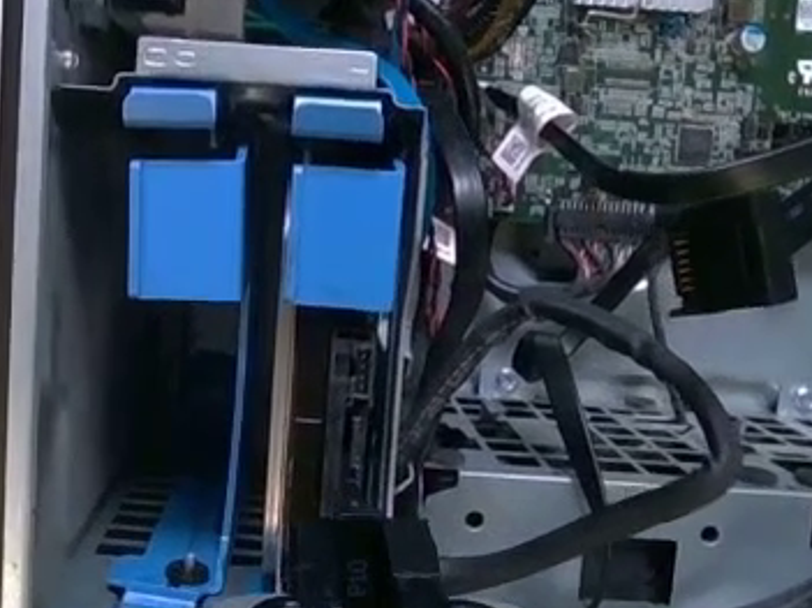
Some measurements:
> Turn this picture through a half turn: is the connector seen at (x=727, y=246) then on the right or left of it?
left
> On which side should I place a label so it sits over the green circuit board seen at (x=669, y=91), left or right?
right
